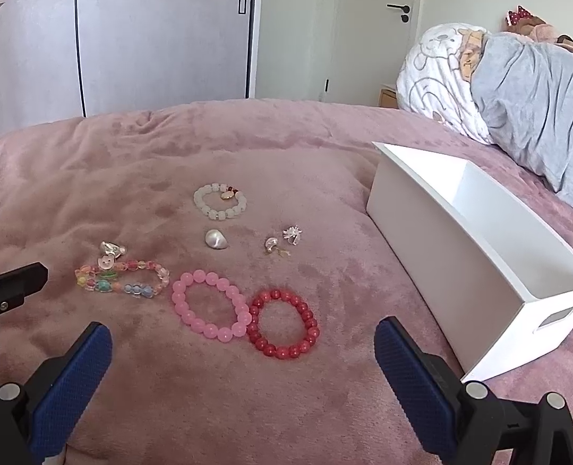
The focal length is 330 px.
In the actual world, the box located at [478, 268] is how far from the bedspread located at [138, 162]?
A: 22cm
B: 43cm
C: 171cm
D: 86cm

B

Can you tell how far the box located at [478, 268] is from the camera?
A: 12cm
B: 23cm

B

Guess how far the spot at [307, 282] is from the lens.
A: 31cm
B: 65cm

A

